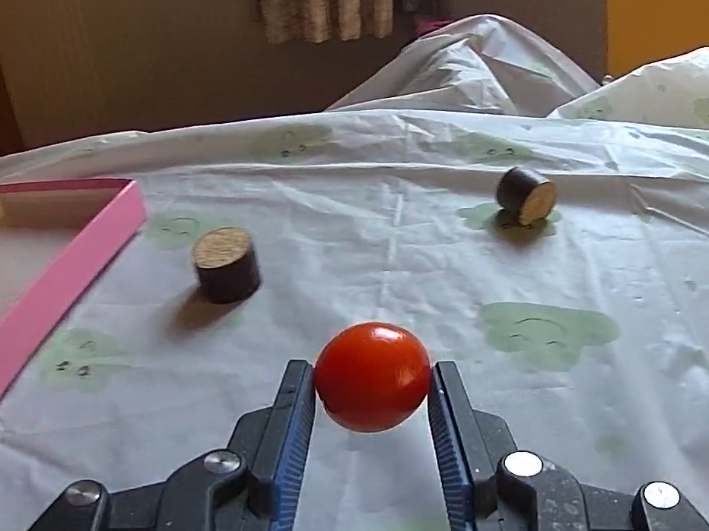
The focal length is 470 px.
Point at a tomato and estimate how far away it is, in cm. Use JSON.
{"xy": [371, 377], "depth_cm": 11.2}
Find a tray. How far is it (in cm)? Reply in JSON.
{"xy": [69, 269], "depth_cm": 22.7}
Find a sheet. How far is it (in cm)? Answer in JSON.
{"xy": [678, 406], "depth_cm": 16.5}
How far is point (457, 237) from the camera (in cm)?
27.8
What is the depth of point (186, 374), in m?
0.200
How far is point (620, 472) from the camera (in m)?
0.146
